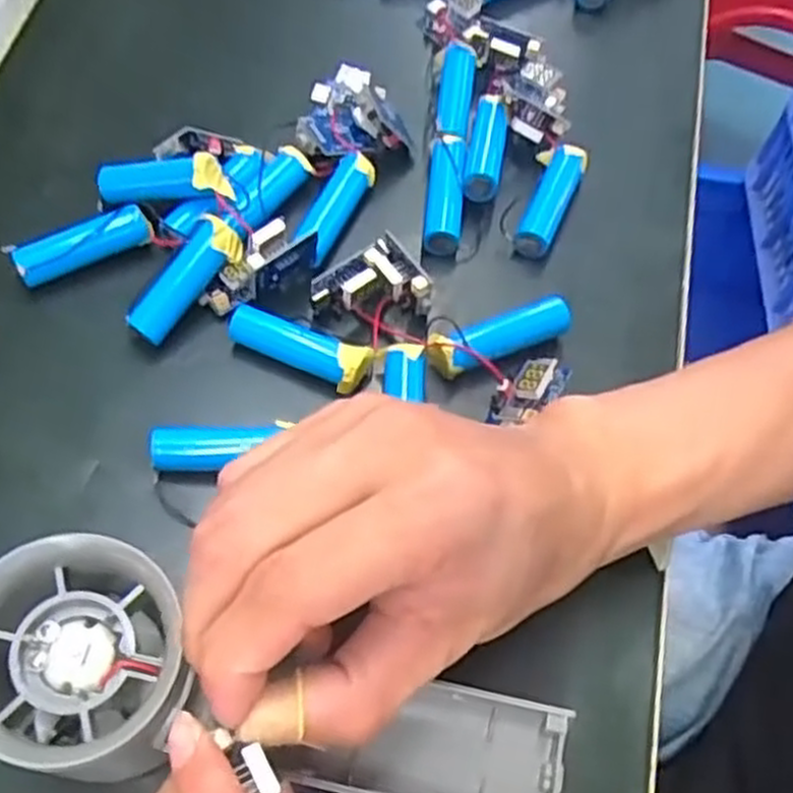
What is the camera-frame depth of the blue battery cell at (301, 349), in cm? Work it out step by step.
Opposite edges: (228, 327), (370, 376)
True size across the line of sight ≈ 5.5 cm
Apparent size = sqrt((370 - 228)^2 + (376 - 327)^2) = 150 px
Focal length ≈ 810 px
Depth = focal length * true size / apparent size = 810 * 5.5 / 150 = 29.7 cm
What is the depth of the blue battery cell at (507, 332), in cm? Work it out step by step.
Opposite edges: (429, 362), (570, 312)
True size across the line of sight ≈ 5.4 cm
Apparent size = sqrt((570 - 429)^2 + (362 - 312)^2) = 150 px
Depth = focal length * true size / apparent size = 810 * 5.4 / 150 = 29.2 cm
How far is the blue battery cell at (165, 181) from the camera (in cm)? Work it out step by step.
Opposite edges: (95, 182), (227, 176)
True size across the line of sight ≈ 5.1 cm
Apparent size = sqrt((227 - 95)^2 + (182 - 176)^2) = 132 px
Depth = focal length * true size / apparent size = 810 * 5.1 / 132 = 31.3 cm
